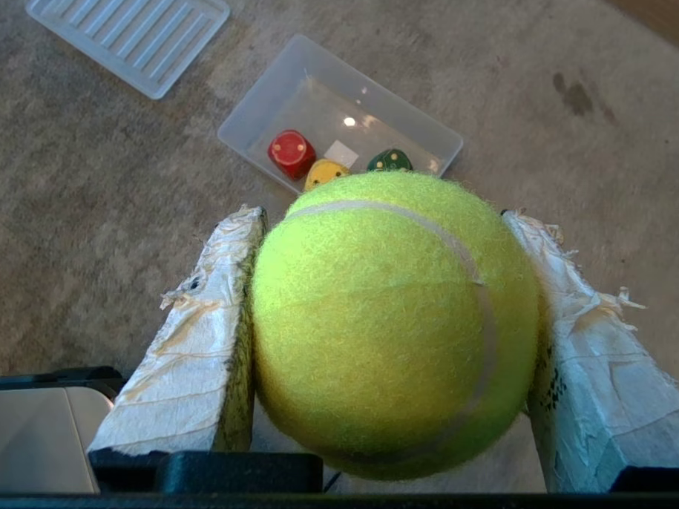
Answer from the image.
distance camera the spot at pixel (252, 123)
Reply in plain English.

Relative to the camera, the spot at pixel (252, 123) sits at a depth of 27.1 inches.

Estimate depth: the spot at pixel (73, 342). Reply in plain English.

The camera sees the spot at pixel (73, 342) at a depth of 25.4 inches.

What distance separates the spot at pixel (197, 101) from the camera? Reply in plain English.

The spot at pixel (197, 101) has a depth from the camera of 27.4 inches.

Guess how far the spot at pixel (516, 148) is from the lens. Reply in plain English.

The distance from the camera to the spot at pixel (516, 148) comes out to 26.2 inches.

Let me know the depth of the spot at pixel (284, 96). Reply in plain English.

In camera coordinates, the spot at pixel (284, 96) has a depth of 27.3 inches.

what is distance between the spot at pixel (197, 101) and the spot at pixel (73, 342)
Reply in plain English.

As the crow flies, the spot at pixel (197, 101) to the spot at pixel (73, 342) is 15.0 inches.

